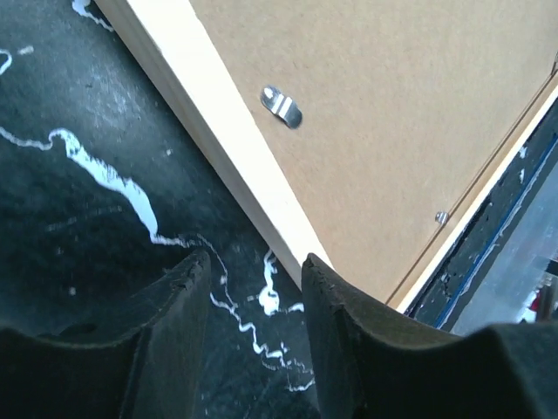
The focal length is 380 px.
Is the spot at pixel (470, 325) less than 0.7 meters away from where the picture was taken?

yes

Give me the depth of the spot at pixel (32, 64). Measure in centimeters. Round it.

9 centimeters

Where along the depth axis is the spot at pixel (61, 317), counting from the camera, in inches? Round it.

5 inches

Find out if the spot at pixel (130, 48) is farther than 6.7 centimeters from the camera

yes

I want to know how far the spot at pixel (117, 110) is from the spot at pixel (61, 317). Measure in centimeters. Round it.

7 centimeters

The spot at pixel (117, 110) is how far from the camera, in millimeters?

110 millimeters

